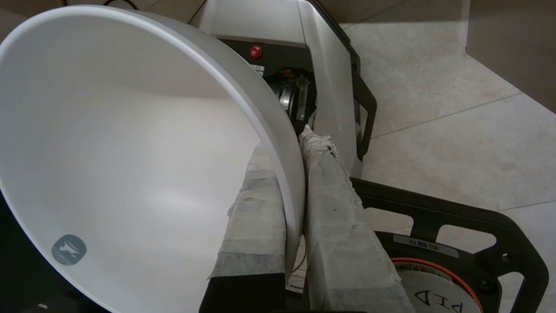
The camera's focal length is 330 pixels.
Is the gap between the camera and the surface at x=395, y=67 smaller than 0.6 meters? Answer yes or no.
No
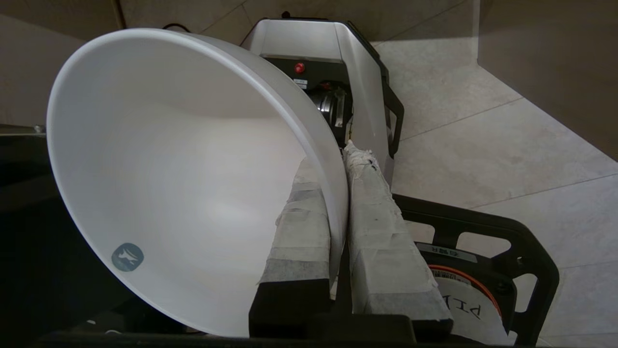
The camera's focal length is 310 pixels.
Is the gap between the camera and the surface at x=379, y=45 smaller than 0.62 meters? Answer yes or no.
No
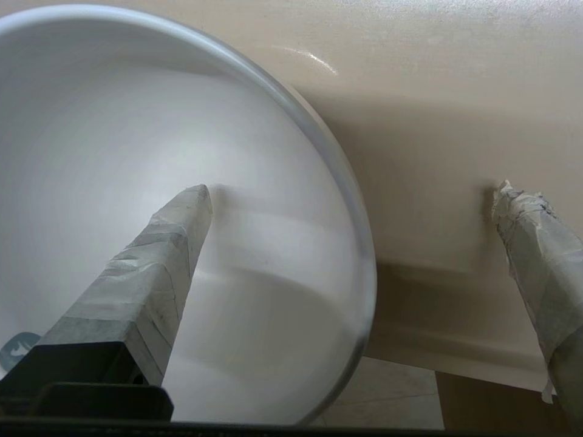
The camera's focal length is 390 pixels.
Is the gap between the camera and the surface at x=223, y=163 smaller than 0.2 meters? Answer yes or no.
Yes
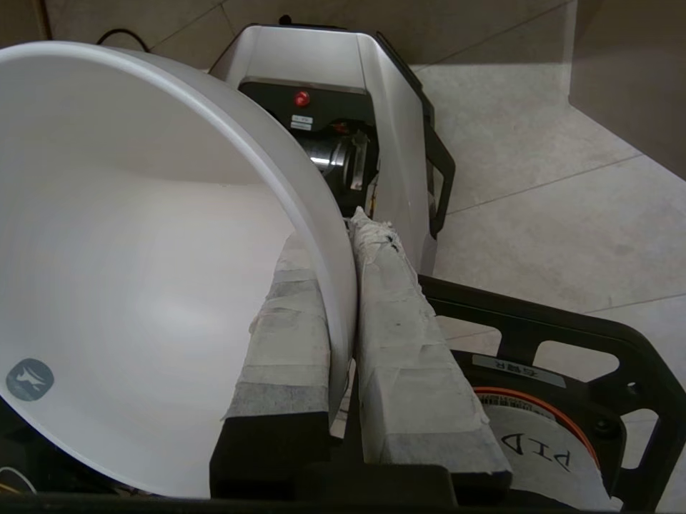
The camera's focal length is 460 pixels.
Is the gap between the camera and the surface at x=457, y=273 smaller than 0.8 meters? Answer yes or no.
No
